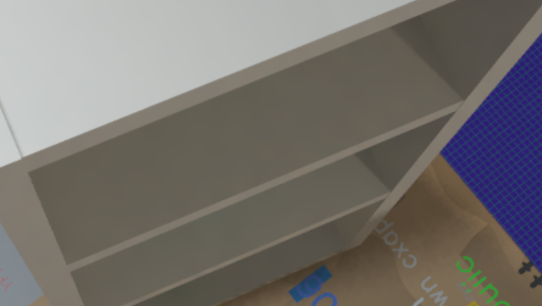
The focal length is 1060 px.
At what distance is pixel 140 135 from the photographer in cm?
55.2

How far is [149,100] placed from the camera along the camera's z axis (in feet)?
1.191

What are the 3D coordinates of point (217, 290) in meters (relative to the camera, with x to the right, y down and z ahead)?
(-0.045, 0.118, 0.903)

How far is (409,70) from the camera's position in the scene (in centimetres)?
57.8

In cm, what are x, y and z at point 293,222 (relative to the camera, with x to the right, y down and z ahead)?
(1.6, 4.8, 73.7)

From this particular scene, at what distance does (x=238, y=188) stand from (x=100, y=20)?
0.195 metres

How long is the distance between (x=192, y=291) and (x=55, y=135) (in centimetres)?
55.9

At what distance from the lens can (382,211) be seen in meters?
0.819

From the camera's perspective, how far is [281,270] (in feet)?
3.000

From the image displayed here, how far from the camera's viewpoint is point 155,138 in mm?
552

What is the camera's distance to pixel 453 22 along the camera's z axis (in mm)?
552

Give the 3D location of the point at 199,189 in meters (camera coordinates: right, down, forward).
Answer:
(-0.037, 0.019, 0.546)

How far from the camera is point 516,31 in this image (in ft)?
1.619

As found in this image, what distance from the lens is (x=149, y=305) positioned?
0.893m
